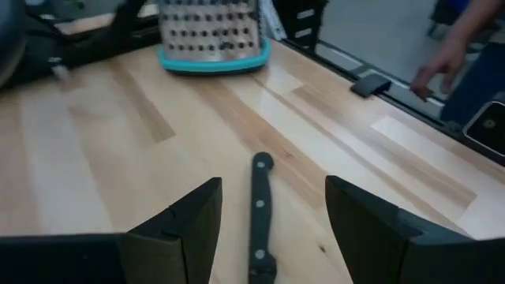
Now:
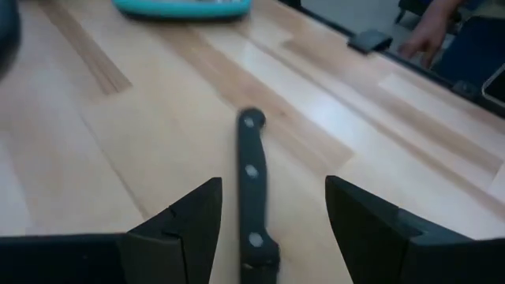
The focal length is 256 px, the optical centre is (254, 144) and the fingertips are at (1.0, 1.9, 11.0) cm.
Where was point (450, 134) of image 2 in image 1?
[431, 171]
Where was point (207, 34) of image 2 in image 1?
[232, 84]
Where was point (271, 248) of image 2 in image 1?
[270, 260]
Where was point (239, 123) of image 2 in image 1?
[253, 164]
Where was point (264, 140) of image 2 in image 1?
[272, 178]
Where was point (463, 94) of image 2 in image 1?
[450, 134]
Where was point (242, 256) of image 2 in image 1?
[251, 268]
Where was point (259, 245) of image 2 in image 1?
[261, 258]
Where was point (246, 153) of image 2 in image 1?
[257, 189]
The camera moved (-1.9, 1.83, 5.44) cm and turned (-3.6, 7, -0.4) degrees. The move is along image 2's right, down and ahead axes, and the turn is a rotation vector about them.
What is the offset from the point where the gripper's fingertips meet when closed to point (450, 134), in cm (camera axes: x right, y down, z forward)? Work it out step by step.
Same point in image 1: (431, 171)
Lens distortion: small
With the camera's turn undone = (431, 171) rotated by (3.6, -7, 0.4) degrees = (387, 155)
Parallax in x = 387 − 450 = -63 px
Pixels from centre = 387 − 254 = 133 px
Depth = (focal length × move right − pixels from centre × move ahead) / parallax = (256 × (-1.9) − 133 × 5.44) / (-63) = (-486.4 − 723.52) / (-63) = -1209.92 / (-63) = 19.2 cm
Right of the camera ≈ 14.9 cm
Down from the camera ≈ -0.7 cm
From the fingertips = (right, down, depth) − fingertips = (14.9, -0.7, 19.2) − (1.0, 1.9, 11.0) = (13.9, -2.6, 8.2) cm
Would the fingertips close on that exact spot? no
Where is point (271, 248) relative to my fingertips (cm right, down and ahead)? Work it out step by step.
Same point in image 1: (270, 260)
Lens distortion: small
With the camera's turn undone = (270, 260) rotated by (3.6, -7, 0.4) degrees = (238, 241)
Parallax in x = 238 − 271 = -33 px
Pixels from centre = 238 − 254 = -16 px
Depth = (focal length × move right − pixels from centre × move ahead) / parallax = (256 × (-1.9) − (-16) × 5.44) / (-33) = (-486.4 − (-87.04)) / (-33) = -399.36 / (-33) = 12.1 cm
Right of the camera = (x − centre x) × depth / focal length = (271 − 254) × 12.1 / 256 = 0.8 cm
Down from the camera = (y − centre y) × depth / focal length = (248 − 144) × 12.1 / 256 = 4.9 cm
From the fingertips = (right, down, depth) − fingertips = (0.8, 4.9, 12.1) − (1.0, 1.9, 11.0) = (-0.2, 3.0, 1.1) cm
Would the fingertips close on that exact spot? no
